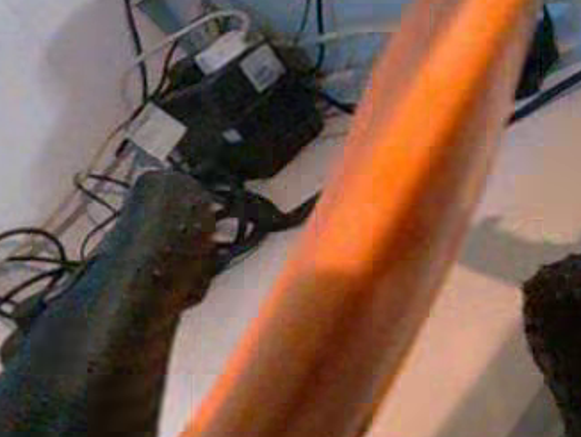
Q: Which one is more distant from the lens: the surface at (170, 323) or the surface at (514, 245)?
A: the surface at (514, 245)
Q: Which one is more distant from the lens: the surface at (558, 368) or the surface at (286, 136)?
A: the surface at (286, 136)
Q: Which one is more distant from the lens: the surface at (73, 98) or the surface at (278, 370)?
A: the surface at (73, 98)
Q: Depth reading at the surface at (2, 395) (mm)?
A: 66mm
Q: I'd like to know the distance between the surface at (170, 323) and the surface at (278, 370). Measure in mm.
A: 14mm
